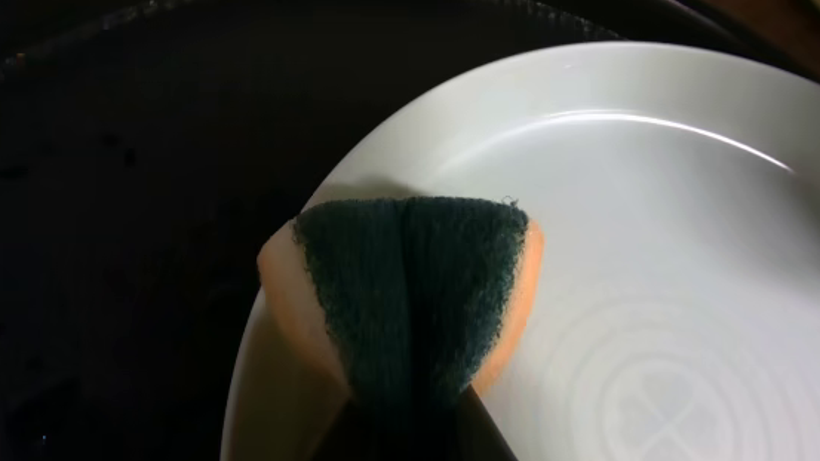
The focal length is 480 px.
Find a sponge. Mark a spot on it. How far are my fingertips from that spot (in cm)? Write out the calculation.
Where the fingertips would meet: at (406, 397), depth: about 9.5 cm
Sponge: at (399, 277), depth: about 8.0 cm
Forward = object depth - fingertip depth = 8.0 - 9.5 = -1.5 cm
Right of the fingertips: about -0.1 cm
Down from the fingertips: about -2.5 cm
Distance = sqrt(forward^2 + right^2 + down^2) = sqrt((-1.5)^2 + (-0.1)^2 + (-2.5)^2) = 2.9 cm
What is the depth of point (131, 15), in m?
0.151
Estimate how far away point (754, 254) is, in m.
0.130
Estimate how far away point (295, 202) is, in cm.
13.6
